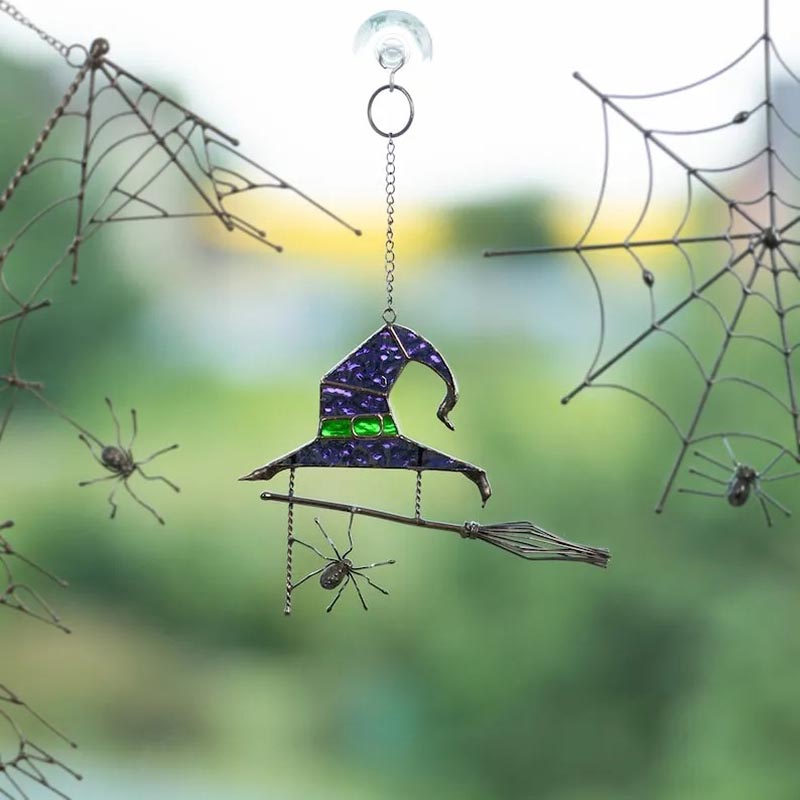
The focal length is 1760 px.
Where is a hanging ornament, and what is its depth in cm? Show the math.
Position in the image: (371, 391)
Edges: (381, 16), (386, 591)
Size in the image = sqrt((386 - 381)^2 + (591 - 16)^2) = 575 px
Actual size: about 23.9 cm
Depth = focal length * actual size / size in the image = 1760 * 23.9 / 575 = 73.2 cm
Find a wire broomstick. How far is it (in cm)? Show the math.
Position in the image: (492, 534)
Edges: (261, 495), (609, 555)
Size in the image = sqrt((609 - 261)^2 + (555 - 495)^2) = 353 px
Actual size: about 14.7 cm
Depth = focal length * actual size / size in the image = 1760 * 14.7 / 353 = 73.3 cm
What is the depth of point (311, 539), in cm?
103.5
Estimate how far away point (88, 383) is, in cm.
104.0
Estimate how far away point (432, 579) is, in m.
1.056
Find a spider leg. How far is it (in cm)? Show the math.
Position in the image: (115, 422)
Edges: (108, 397), (123, 449)
Size in the image = sqrt((123 - 108)^2 + (449 - 397)^2) = 54 px
Actual size: about 2.6 cm
Depth = focal length * actual size / size in the image = 1760 * 2.6 / 54 = 84.7 cm
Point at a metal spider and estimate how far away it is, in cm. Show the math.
Position in the image: (124, 463)
Edges: (106, 397), (162, 524)
Size in the image = sqrt((162 - 106)^2 + (524 - 397)^2) = 139 px
Actual size: about 6.2 cm
Depth = focal length * actual size / size in the image = 1760 * 6.2 / 139 = 78.5 cm
